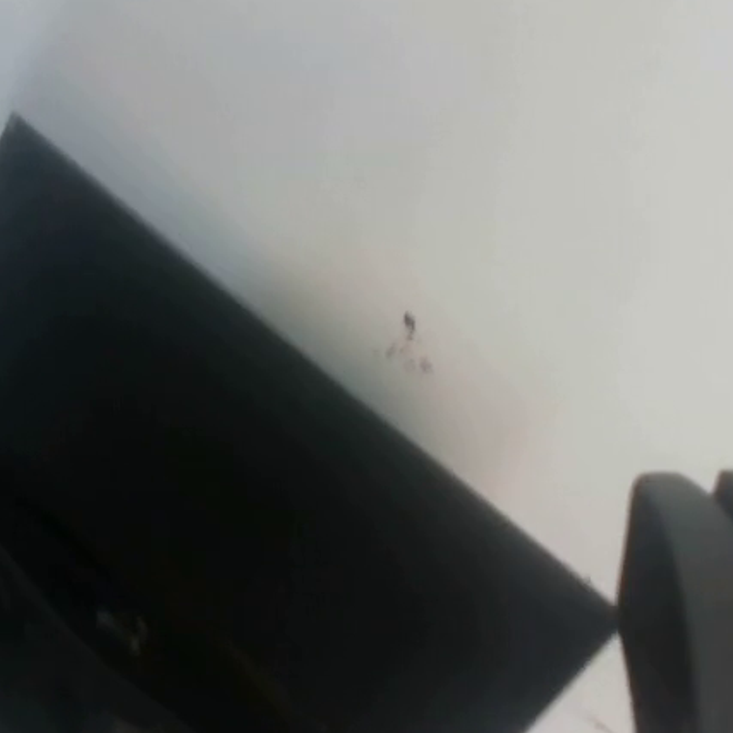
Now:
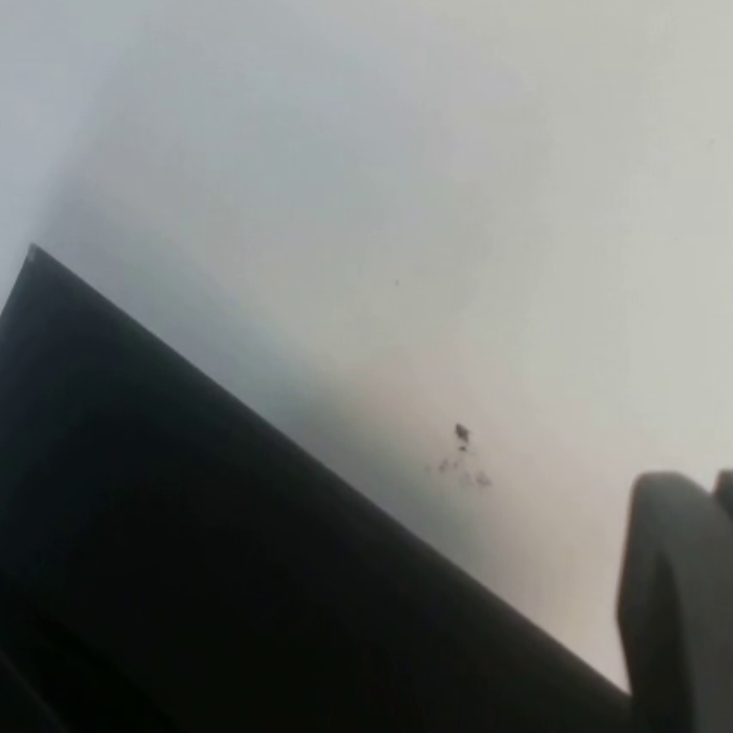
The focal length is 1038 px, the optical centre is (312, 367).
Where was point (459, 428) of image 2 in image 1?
[407, 317]
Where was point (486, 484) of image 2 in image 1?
[428, 370]
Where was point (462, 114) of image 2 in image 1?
[425, 25]
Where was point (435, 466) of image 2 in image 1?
[382, 350]
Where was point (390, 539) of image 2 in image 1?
[345, 400]
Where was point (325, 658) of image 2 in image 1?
[278, 508]
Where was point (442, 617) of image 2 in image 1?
[387, 470]
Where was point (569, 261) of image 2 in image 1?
[515, 169]
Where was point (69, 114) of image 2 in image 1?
[47, 0]
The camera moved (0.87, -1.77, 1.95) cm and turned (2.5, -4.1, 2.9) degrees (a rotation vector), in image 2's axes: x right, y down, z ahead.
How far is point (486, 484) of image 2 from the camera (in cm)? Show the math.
Same point in image 1: (428, 370)
Lens distortion: small
Without the rotation = (428, 370) rotated by (-2.5, 4.1, -2.9) degrees = (505, 408)
Shift in y = 408 - 484 = -76 px
Pixels from centre = 408 - 367 = 41 px
Depth = (focal length × move down - pixels from centre × move ahead) / shift = (1038 × (-1.77) - 41 × 1.95) / (-76) = (-1837.26 - 79.95) / (-76) = -1917.21 / (-76) = 25.2 cm
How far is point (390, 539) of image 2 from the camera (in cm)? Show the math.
Same point in image 1: (345, 400)
Lens distortion: small
Without the rotation = (345, 400) rotated by (-2.5, 4.1, -2.9) degrees = (423, 442)
Shift in y = 442 - 539 = -97 px
Pixels from centre = 442 - 367 = 75 px
Depth = (focal length × move down - pixels from centre × move ahead) / shift = (1038 × (-1.77) - 75 × 1.95) / (-97) = (-1837.26 - 146.25) / (-97) = -1983.51 / (-97) = 20.4 cm
